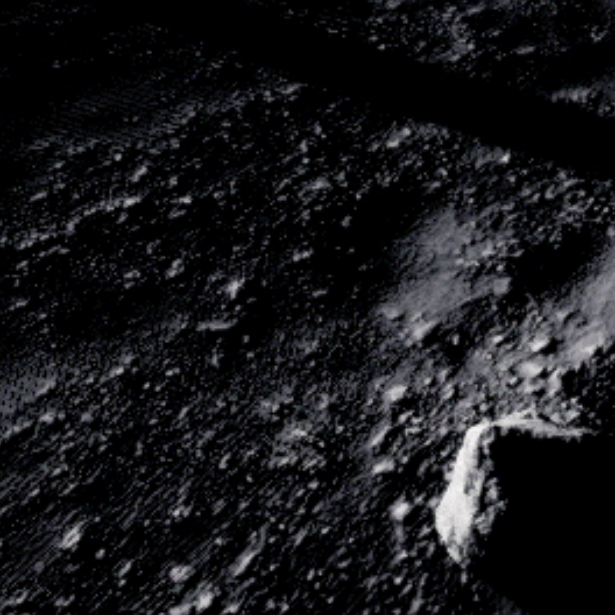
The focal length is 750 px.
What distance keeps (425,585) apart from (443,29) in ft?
15.5

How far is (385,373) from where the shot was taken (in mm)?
3356

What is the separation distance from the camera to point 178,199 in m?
4.51

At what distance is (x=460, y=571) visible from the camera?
265 centimetres

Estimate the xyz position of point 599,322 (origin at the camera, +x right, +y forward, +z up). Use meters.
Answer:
(1.34, 3.30, -0.06)

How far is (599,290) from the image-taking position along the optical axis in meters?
3.45

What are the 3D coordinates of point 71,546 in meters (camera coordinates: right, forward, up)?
(-0.79, 3.00, -0.79)

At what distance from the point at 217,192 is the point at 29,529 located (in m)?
2.11

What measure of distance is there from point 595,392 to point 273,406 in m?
1.34

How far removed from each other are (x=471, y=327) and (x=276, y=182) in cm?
167

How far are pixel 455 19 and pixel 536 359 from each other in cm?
397

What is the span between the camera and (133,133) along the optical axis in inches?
202

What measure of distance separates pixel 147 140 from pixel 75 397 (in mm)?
2128

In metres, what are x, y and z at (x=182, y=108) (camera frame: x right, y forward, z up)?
(-0.86, 5.34, 1.44)

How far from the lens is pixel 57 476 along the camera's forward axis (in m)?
3.22

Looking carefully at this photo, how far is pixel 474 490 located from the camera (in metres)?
2.43

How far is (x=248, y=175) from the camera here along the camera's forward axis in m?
4.62

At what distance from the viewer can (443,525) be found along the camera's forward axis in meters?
2.62
